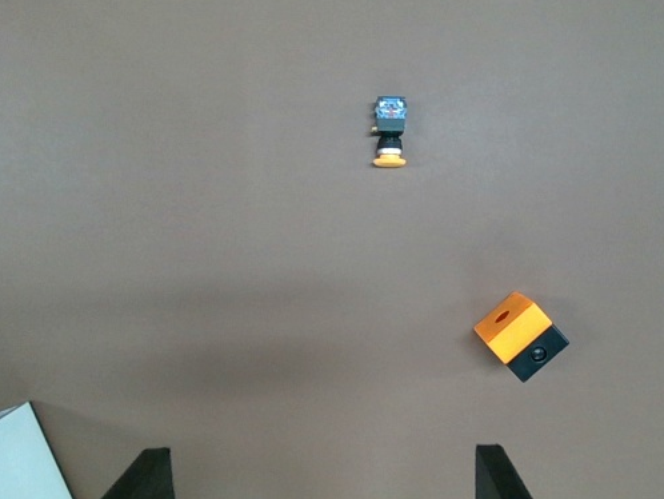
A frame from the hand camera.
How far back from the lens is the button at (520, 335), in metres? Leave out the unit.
0.569

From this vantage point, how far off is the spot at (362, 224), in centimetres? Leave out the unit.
64.0

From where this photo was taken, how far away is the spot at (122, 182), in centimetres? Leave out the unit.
65.1

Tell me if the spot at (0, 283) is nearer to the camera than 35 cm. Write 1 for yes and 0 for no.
0

